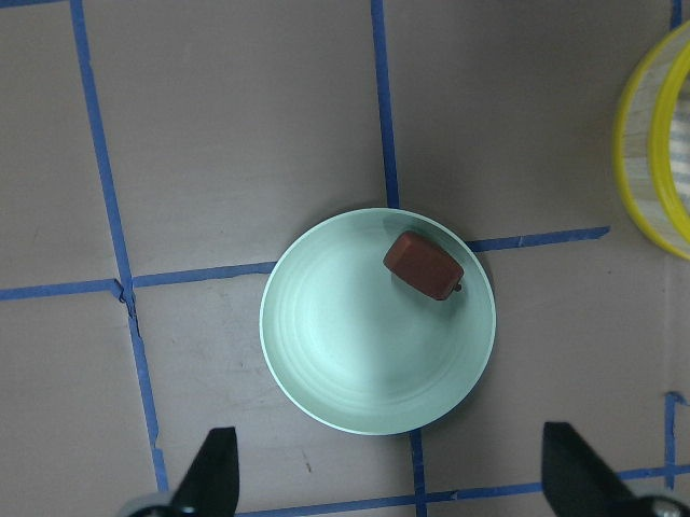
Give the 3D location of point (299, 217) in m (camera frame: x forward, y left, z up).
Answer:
(0.430, 0.042, 0.037)

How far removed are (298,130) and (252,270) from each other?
0.126m

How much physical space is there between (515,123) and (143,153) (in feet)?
1.027

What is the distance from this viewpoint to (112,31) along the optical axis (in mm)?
403

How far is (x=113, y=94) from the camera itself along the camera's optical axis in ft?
1.349

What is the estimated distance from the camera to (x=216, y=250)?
43.4 cm

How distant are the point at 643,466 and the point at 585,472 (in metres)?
0.444

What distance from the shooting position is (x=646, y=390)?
46.2cm

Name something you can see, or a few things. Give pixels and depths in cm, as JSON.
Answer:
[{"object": "bun", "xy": [423, 266], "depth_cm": 39.2}]

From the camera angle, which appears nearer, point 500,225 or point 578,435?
point 578,435

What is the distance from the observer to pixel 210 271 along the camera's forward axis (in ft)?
1.433

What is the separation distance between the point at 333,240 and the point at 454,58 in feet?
0.590

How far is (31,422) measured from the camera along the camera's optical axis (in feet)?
1.498

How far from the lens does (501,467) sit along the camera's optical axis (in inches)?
18.60

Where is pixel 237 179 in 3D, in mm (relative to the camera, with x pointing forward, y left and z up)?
(424, 93, 69)

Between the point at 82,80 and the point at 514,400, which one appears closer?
the point at 82,80

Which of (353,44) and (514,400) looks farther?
(514,400)

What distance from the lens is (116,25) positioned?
15.85 inches
